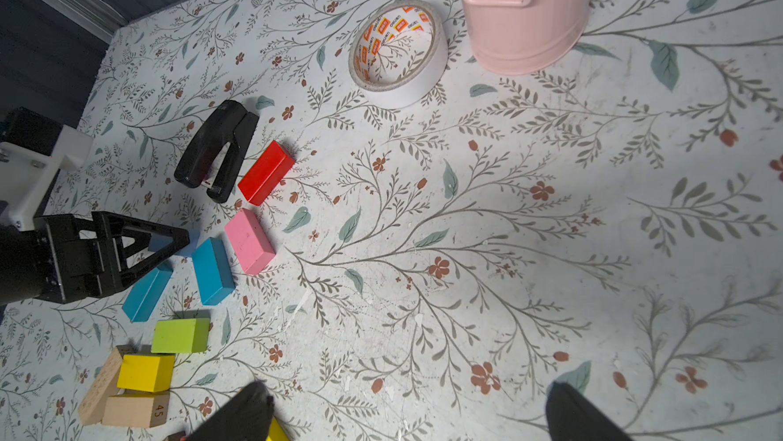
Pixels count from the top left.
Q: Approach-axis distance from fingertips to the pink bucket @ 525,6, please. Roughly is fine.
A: About 16cm.
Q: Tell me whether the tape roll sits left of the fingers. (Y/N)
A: Y.
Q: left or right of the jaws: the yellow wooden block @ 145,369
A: Left.
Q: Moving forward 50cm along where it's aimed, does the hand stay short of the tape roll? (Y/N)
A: N.
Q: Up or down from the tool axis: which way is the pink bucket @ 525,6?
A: Up.
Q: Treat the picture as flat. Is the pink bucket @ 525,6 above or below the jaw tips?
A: Above.
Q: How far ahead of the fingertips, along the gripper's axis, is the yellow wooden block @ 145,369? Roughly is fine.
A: About 14cm.
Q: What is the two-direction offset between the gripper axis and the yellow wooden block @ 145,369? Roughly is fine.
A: 27cm to the left, 16cm down.
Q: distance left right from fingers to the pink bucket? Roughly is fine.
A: 7cm to the right.
